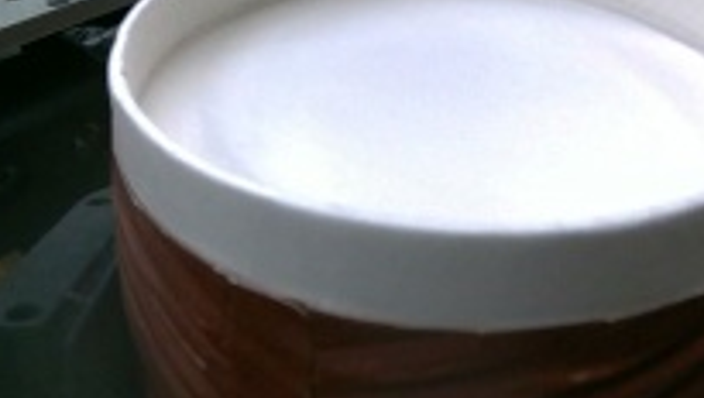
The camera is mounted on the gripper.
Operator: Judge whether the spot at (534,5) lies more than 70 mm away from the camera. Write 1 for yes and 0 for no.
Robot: 1
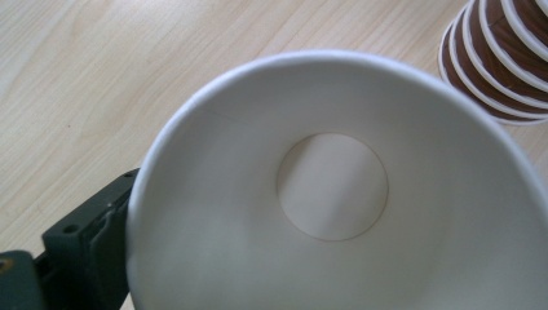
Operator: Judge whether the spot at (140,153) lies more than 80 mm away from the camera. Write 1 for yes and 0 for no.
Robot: 1
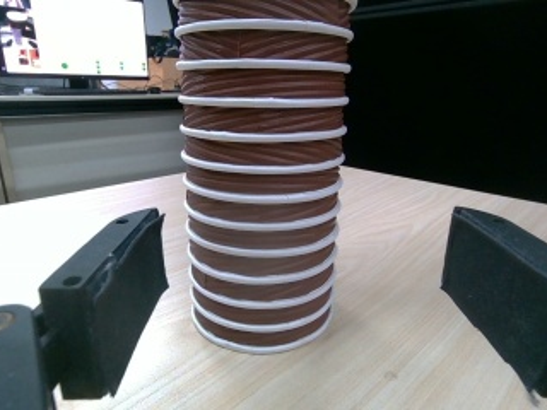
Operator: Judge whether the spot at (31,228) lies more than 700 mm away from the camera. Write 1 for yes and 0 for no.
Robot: 0
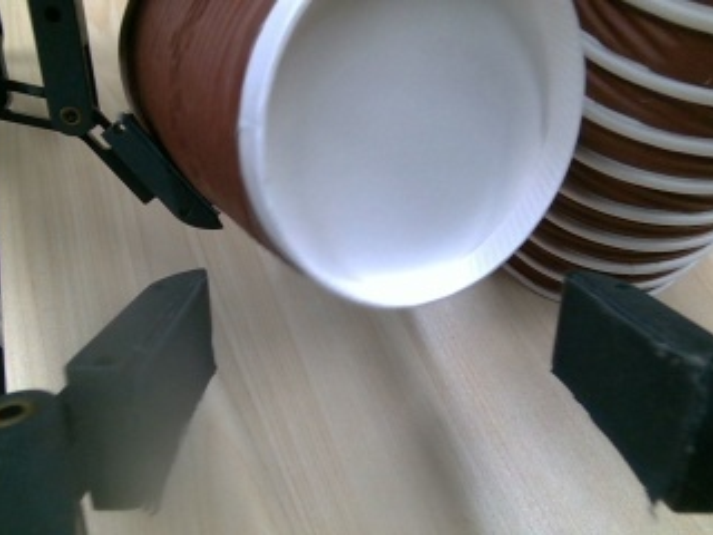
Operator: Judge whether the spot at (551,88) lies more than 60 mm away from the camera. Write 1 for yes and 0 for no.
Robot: 1
